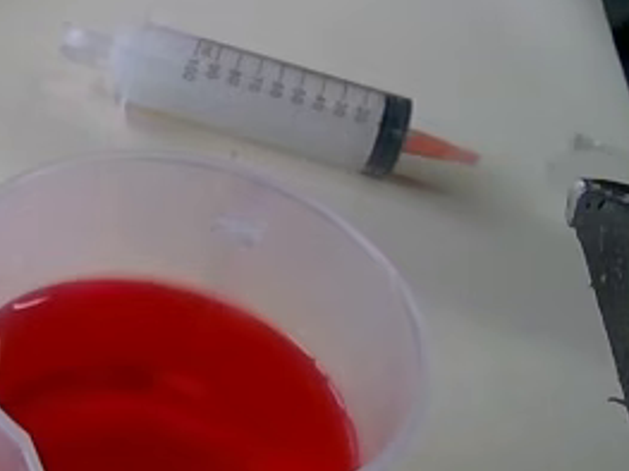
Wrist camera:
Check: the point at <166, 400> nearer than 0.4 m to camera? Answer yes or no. yes
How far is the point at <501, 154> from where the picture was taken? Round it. about 0.47 m
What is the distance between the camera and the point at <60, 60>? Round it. about 0.42 m
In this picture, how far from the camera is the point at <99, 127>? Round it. about 0.39 m
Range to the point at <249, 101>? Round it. about 0.40 m
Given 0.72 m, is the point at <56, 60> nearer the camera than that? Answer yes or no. yes
